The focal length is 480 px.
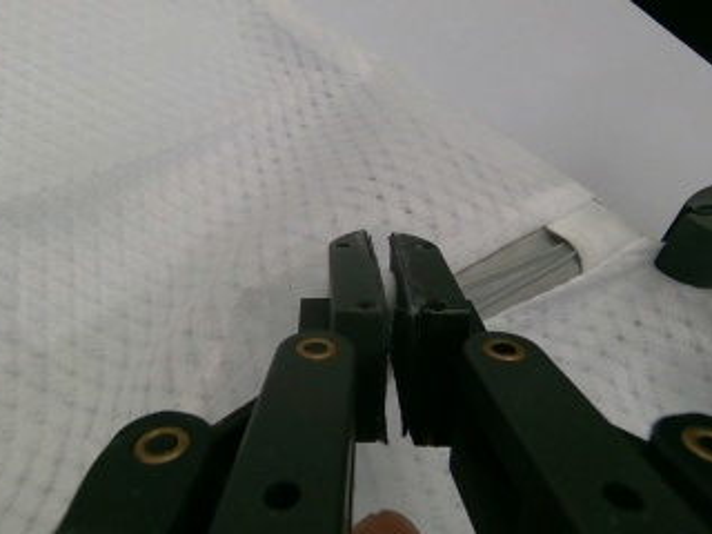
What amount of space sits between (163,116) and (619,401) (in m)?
0.18

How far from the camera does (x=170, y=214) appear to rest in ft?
0.50

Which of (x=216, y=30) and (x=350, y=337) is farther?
(x=216, y=30)

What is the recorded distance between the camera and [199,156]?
0.546 feet

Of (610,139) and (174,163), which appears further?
(610,139)

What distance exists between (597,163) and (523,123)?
43 millimetres

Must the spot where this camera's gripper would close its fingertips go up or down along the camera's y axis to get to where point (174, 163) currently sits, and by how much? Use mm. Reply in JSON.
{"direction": "up", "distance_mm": 37}

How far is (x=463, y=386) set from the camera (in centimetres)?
7.3

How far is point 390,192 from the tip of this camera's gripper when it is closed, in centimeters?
5.7

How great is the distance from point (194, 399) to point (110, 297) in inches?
1.66

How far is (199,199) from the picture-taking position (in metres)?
0.16

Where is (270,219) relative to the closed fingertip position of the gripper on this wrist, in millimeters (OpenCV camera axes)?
(-33, -18, 48)

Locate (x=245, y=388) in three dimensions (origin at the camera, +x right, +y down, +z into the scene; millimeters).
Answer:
(-27, 29, 115)

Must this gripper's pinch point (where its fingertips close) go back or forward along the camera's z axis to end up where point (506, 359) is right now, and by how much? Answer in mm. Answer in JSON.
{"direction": "back", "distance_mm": 40}

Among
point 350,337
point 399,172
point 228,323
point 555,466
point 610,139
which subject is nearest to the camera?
point 555,466

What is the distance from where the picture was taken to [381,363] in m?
0.08

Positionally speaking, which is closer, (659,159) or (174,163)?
(174,163)

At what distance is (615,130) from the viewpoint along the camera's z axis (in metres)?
0.27

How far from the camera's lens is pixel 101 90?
162 millimetres

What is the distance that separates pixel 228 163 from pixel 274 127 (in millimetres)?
25

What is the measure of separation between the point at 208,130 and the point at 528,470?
156 mm

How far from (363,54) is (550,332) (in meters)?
0.14

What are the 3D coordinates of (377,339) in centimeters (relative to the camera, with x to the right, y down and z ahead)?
(0.3, 1.2, 8.3)

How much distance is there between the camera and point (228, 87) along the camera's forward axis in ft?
0.60

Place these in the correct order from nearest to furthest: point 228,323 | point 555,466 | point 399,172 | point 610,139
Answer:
point 555,466
point 228,323
point 399,172
point 610,139

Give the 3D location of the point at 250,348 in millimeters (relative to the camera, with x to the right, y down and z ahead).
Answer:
(-27, 21, 123)

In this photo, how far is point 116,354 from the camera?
115 millimetres
